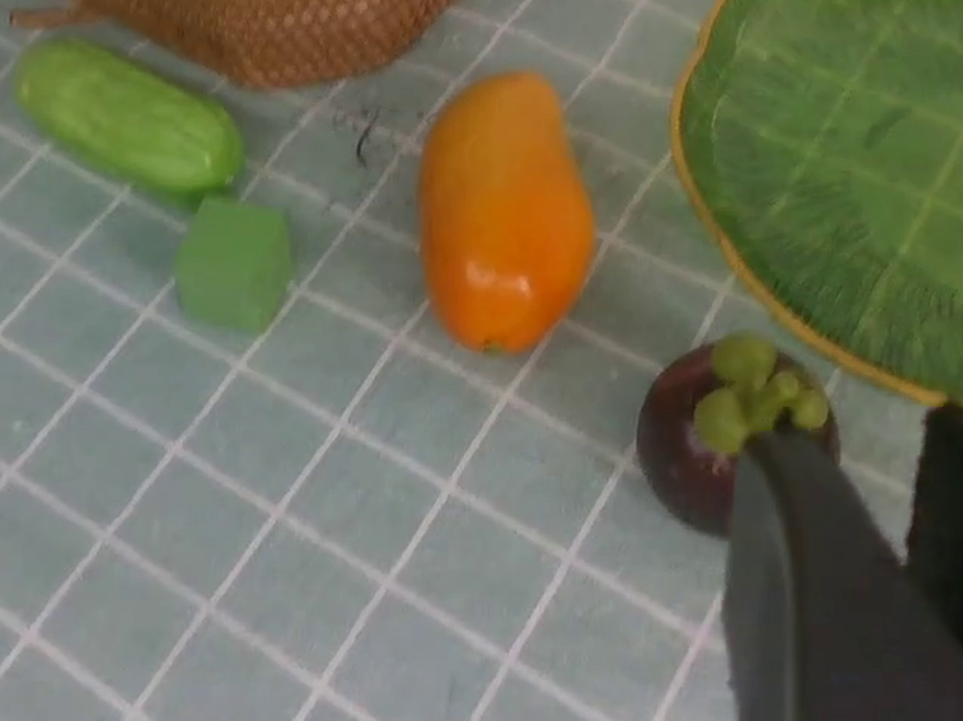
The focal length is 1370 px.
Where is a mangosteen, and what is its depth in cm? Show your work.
Pixel: (735, 390)
Endpoints: (649, 483), (808, 373)
Size in the image = sqrt((808 - 649)^2 + (483 - 373)^2) = 193 px
Actual size: about 6.4 cm
Distance from the camera = focal length * actual size / size in the image = 1370 * 6.4 / 193 = 45.4 cm
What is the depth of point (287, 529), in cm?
48.9
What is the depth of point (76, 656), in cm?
47.0
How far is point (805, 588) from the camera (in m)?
0.09
